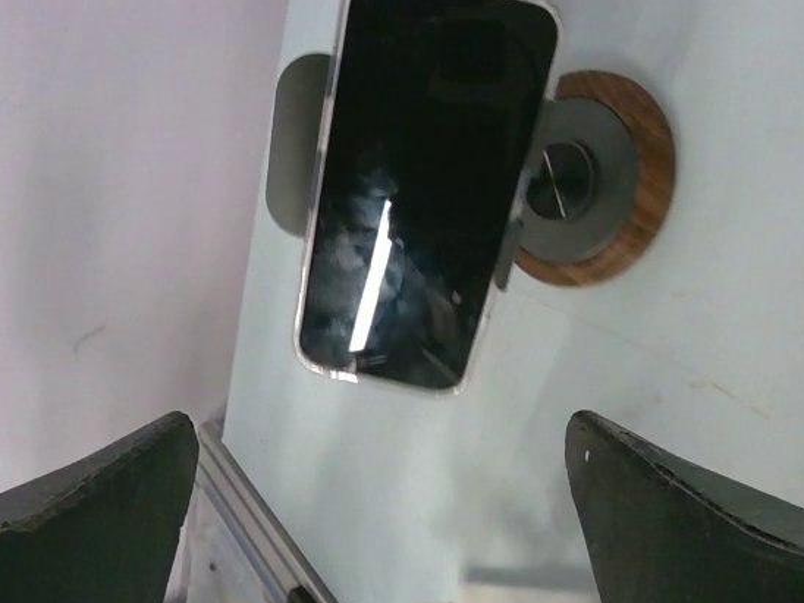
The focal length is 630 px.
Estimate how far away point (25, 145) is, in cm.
43.7
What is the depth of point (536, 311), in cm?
30.9
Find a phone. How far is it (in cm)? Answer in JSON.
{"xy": [442, 63], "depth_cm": 20.7}
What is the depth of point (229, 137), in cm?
51.6
